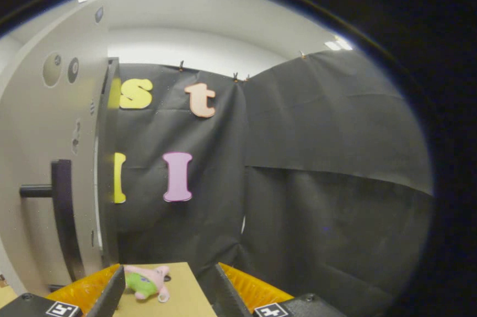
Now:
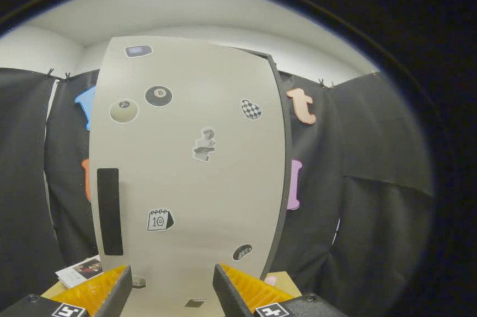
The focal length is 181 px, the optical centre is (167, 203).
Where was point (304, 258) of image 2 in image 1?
[212, 250]
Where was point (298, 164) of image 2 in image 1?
[187, 156]
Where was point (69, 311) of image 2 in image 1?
on the gripper
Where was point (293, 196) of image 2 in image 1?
[182, 188]
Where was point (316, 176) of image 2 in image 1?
[210, 168]
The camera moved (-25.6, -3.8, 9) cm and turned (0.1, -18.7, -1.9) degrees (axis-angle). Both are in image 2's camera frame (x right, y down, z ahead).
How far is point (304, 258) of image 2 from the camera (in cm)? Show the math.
Match in image 1: (212, 250)
Lens distortion: too large to triangulate
Depth by eye ~ 75.8 cm
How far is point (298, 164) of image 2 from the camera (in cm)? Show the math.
Match in image 1: (187, 156)
Lens distortion: too large to triangulate
Depth by eye ~ 69.3 cm
